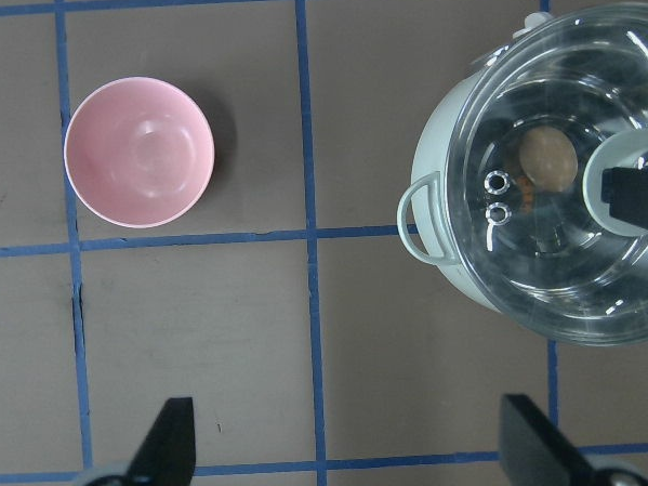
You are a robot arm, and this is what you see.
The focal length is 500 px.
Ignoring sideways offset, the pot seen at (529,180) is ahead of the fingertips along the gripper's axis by 283 mm.
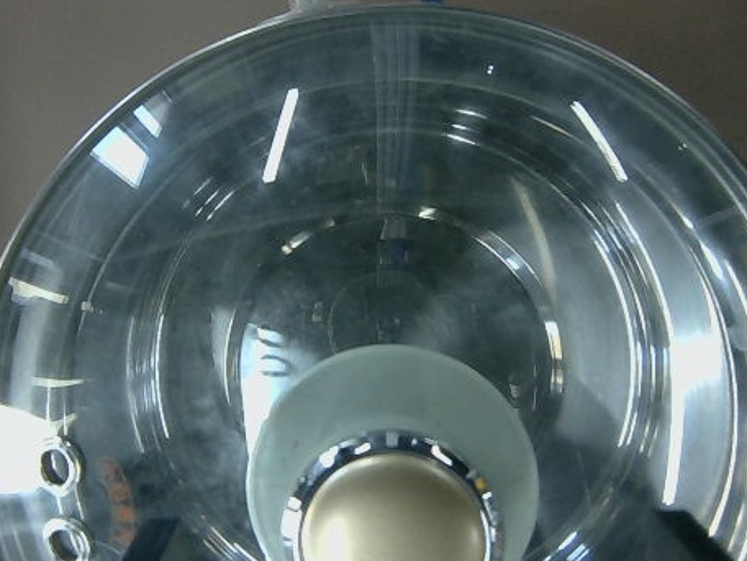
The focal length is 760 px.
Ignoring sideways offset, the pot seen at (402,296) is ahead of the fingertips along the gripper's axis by 131 mm.
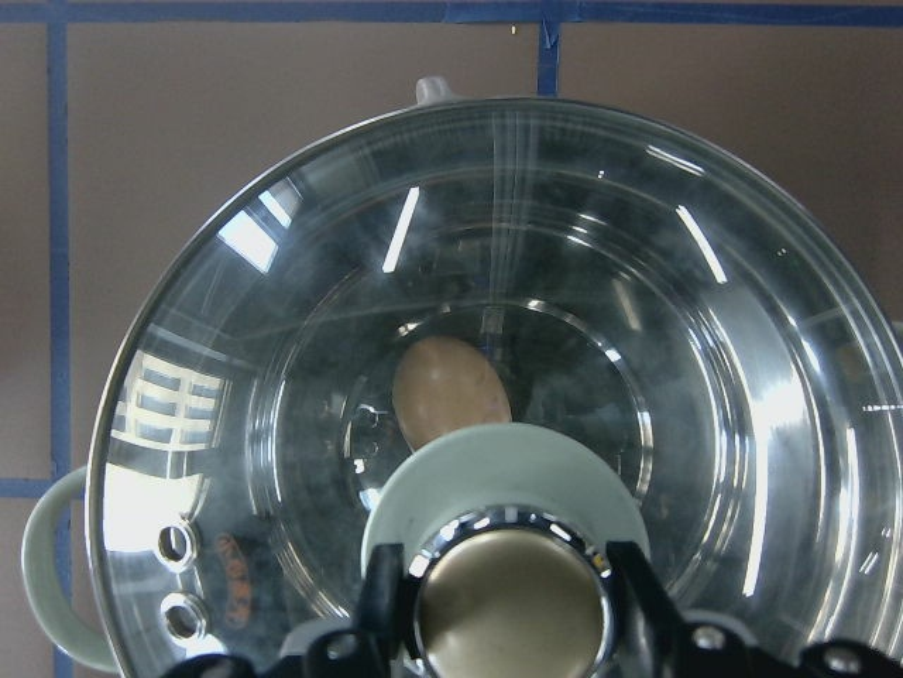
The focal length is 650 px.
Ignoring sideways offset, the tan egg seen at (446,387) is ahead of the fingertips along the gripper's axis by 92 mm.
